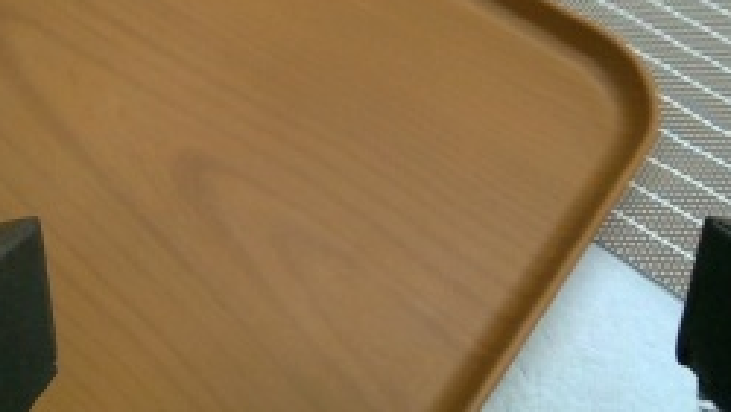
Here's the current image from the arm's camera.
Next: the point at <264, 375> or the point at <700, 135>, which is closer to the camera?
The point at <264, 375>.

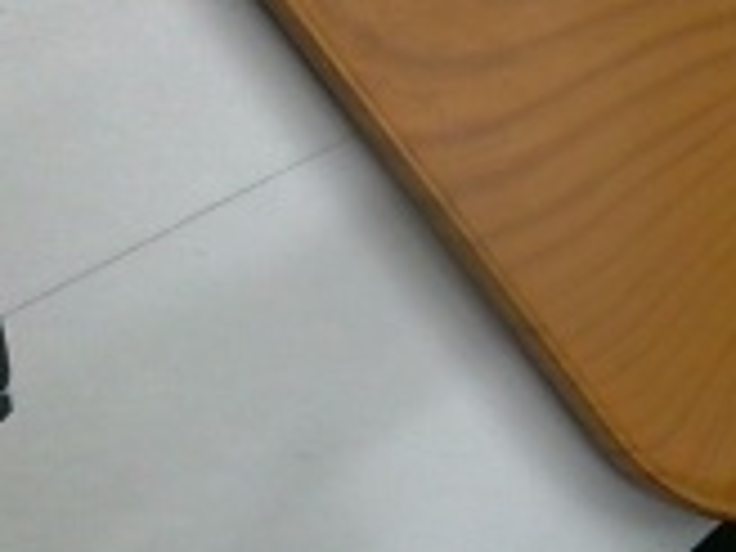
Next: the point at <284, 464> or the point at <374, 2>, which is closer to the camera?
The point at <284, 464>.

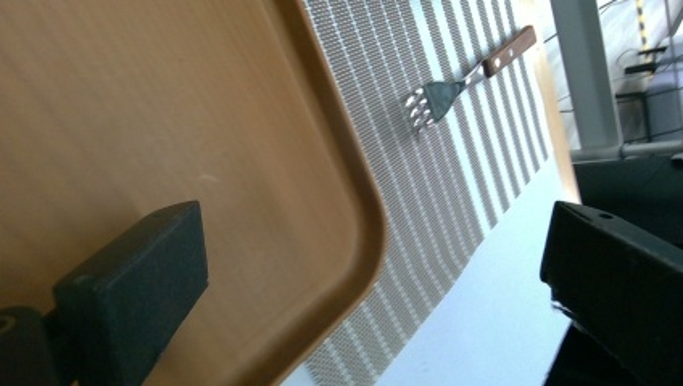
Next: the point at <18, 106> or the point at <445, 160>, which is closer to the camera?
The point at <18, 106>.

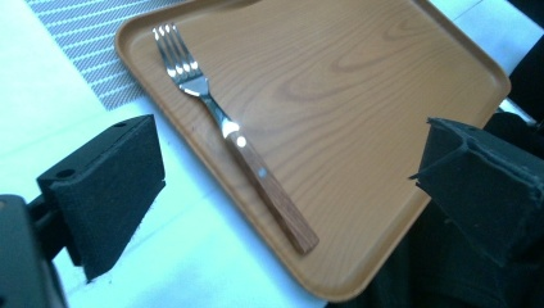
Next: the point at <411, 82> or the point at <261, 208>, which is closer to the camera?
The point at <261, 208>.

